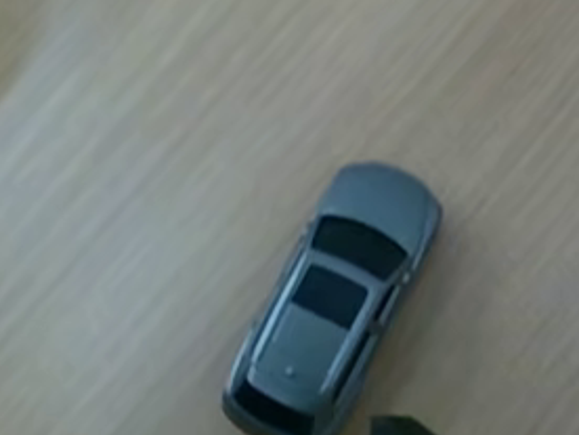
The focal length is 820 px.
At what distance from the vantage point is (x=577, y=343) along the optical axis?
18.4cm

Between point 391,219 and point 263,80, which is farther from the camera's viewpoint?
point 263,80

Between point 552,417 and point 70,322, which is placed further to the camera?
point 70,322

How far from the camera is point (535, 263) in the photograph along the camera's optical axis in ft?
0.629

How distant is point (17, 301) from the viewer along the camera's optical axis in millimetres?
204

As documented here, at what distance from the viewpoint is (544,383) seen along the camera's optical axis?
0.182 meters

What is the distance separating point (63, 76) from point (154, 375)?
0.090 meters

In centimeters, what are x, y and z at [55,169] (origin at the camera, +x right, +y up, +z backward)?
(-6.3, 1.3, -21.6)

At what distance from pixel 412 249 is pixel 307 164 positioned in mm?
41

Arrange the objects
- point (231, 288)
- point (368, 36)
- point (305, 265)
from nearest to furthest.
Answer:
1. point (305, 265)
2. point (231, 288)
3. point (368, 36)

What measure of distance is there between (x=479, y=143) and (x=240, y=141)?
60mm

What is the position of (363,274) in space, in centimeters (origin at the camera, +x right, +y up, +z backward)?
(1.6, -1.2, -17.5)

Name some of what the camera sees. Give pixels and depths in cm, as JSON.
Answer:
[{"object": "little grey car", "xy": [334, 305], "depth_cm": 17.2}]

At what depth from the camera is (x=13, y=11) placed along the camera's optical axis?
23.7cm

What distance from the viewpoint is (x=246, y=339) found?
0.177m

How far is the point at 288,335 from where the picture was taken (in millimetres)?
170

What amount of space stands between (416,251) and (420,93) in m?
0.050

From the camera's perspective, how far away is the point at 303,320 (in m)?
0.171
